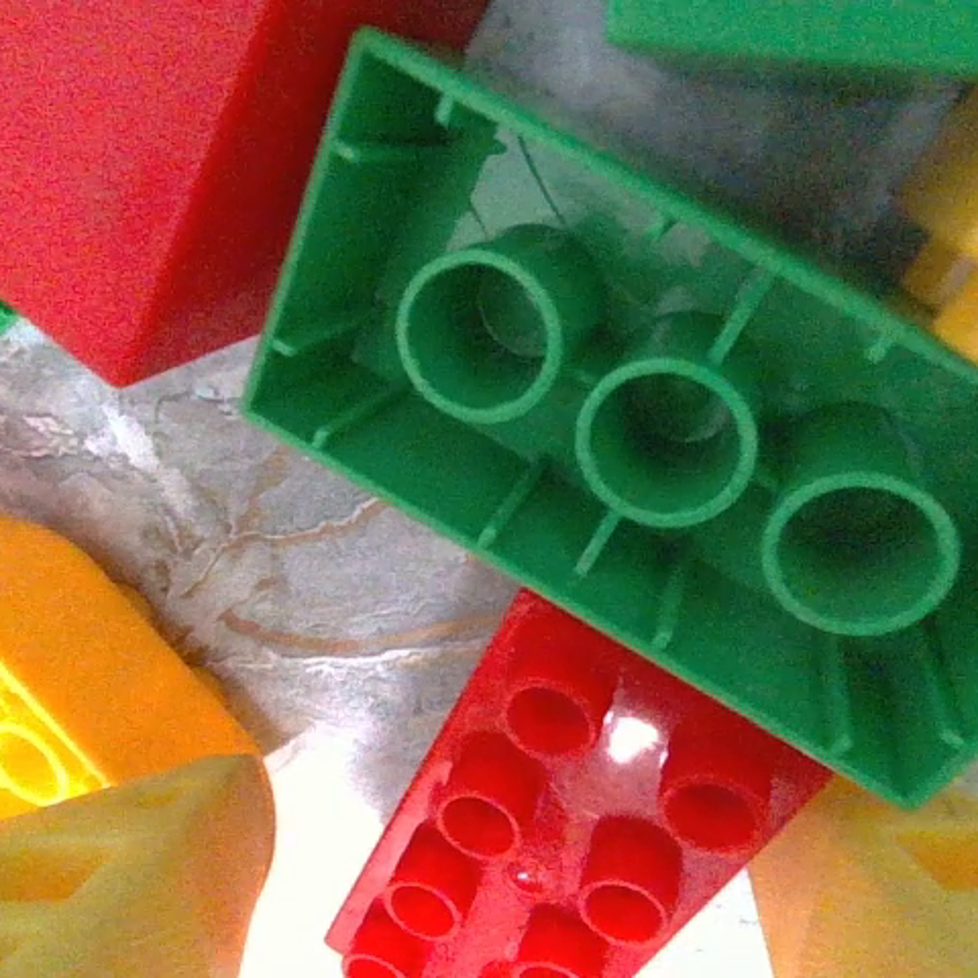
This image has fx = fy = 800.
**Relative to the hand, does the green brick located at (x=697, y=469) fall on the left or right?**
Right.

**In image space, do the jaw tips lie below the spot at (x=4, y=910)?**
No.

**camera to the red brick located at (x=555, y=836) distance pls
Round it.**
Around 3 inches.

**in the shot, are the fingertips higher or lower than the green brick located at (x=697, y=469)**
Lower.

